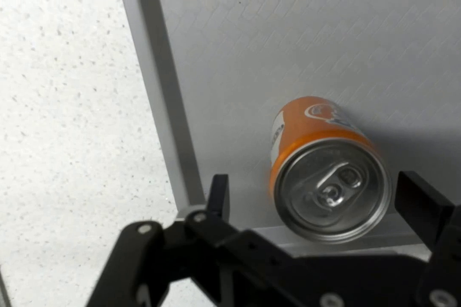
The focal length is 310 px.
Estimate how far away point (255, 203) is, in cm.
26.4
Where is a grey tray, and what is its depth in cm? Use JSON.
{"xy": [415, 61], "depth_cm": 22.1}
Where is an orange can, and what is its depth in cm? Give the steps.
Pixel: (330, 184)
Edge pixels: (272, 197), (372, 143)
Size in pixels = √((372 − 272)² + (197 − 143)²) = 114 px
Actual size ≈ 5.2 cm
Depth = focal length × actual size ÷ size in pixels = 310 × 5.2 ÷ 114 = 14.1 cm
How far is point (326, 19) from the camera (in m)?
0.216
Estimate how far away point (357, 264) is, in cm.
9.0
